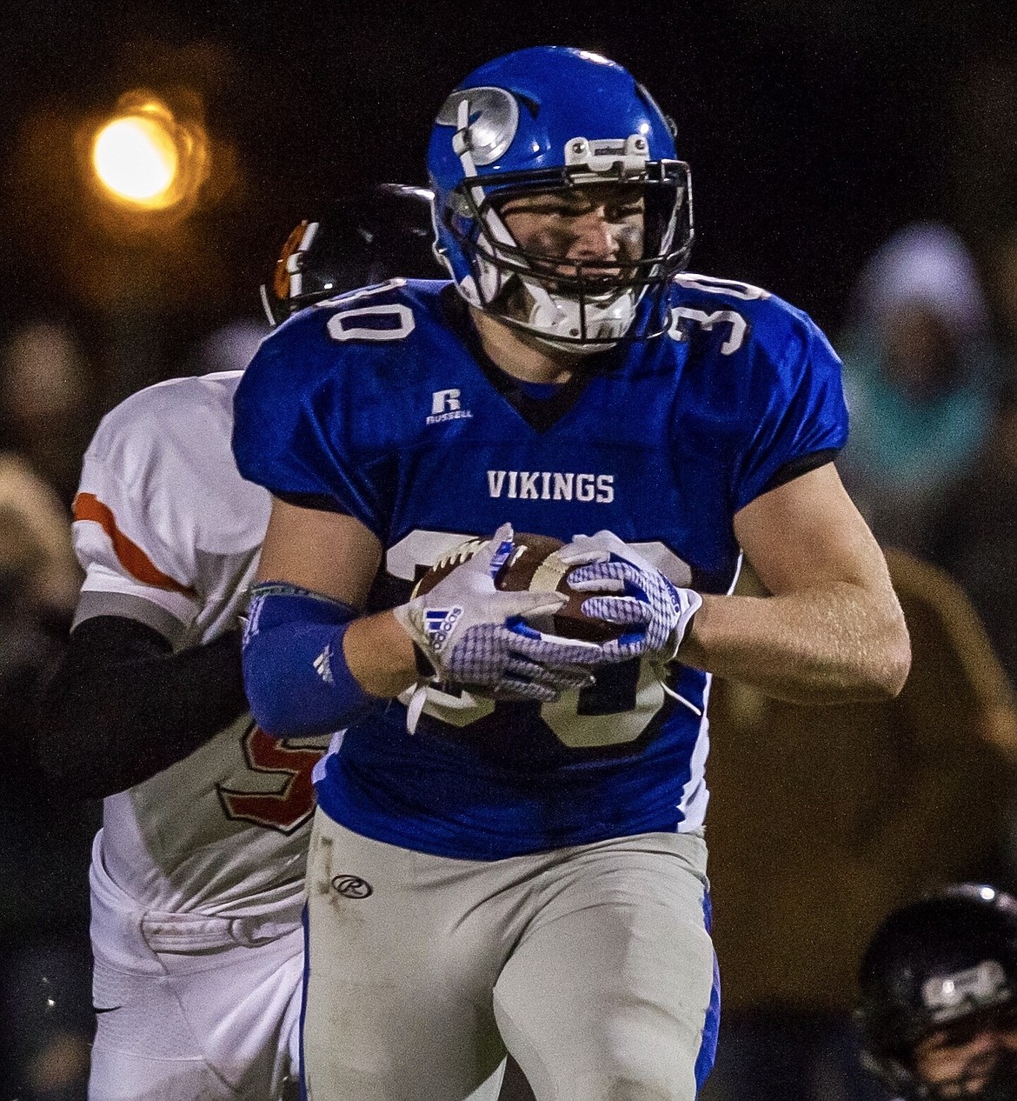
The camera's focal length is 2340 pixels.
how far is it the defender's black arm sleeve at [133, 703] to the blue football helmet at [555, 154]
Roughly 80 centimetres in a straight line.
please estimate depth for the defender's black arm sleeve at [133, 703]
274 centimetres, roughly.
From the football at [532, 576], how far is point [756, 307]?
Roughly 50 centimetres.
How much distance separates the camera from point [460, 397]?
It's about 256 centimetres away.
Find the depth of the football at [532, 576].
Approximately 230 centimetres.
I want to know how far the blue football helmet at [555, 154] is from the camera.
The depth is 259 centimetres.
